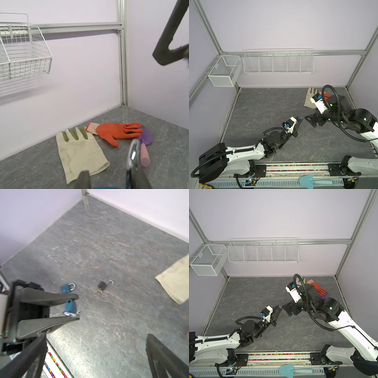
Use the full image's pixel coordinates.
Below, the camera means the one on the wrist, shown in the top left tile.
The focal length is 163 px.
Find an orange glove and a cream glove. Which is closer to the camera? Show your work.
Orange glove: pixel (115, 132), depth ≈ 61.0 cm
Cream glove: pixel (79, 156), depth ≈ 51.2 cm
Compare the depths: 51.2 < 61.0
Closer: cream glove
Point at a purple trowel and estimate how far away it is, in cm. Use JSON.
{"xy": [146, 137], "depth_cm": 58.0}
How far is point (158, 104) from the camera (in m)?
0.772
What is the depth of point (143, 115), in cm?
75.7
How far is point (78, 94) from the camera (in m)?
0.743
